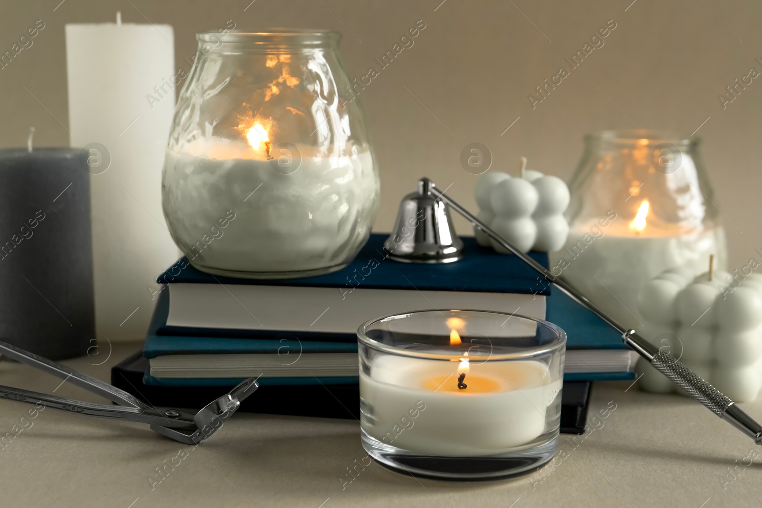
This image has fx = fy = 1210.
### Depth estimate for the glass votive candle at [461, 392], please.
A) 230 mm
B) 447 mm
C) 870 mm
B

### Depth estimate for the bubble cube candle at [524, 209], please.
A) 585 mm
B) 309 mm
A

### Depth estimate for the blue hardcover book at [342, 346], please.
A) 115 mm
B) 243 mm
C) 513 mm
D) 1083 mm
C

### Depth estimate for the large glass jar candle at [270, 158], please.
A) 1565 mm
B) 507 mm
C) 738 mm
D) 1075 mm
B

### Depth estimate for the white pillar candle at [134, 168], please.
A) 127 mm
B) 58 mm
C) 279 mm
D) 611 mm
D

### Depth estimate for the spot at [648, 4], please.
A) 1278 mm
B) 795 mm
B

